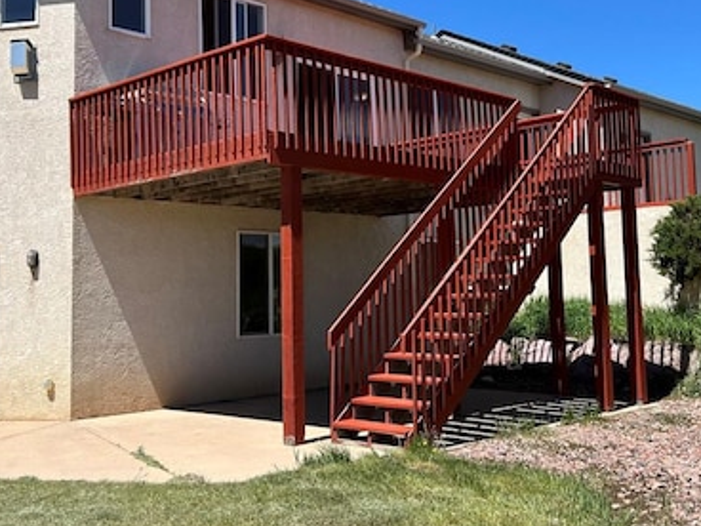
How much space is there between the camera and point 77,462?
8.09m

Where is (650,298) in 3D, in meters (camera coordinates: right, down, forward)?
(4.98, 0.58, 13.84)

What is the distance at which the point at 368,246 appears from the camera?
47.2 ft

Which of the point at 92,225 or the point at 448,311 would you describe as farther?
the point at 92,225

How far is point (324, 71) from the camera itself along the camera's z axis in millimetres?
9243

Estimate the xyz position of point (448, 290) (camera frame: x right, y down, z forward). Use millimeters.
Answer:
(981, 270, 8408)

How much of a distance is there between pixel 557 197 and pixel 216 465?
4902 millimetres

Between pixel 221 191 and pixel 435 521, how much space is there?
6713 mm

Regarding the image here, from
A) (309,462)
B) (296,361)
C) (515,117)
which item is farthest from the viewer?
(515,117)

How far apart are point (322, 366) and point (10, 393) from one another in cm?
475

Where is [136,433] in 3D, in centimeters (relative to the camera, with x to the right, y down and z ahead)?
(-236, 187, 959)

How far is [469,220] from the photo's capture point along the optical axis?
1077 centimetres

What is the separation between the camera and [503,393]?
12126 mm

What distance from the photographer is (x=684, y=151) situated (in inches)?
585

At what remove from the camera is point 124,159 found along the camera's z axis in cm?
1015

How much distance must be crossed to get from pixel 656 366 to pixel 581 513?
23.3 feet

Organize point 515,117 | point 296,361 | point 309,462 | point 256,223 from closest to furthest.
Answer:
1. point 309,462
2. point 296,361
3. point 515,117
4. point 256,223

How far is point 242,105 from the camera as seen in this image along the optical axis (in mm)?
8857

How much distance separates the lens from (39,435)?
9.63 meters

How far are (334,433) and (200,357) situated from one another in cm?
412

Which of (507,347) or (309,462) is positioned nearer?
(309,462)

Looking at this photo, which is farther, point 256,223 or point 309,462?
point 256,223

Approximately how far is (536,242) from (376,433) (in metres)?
2.81
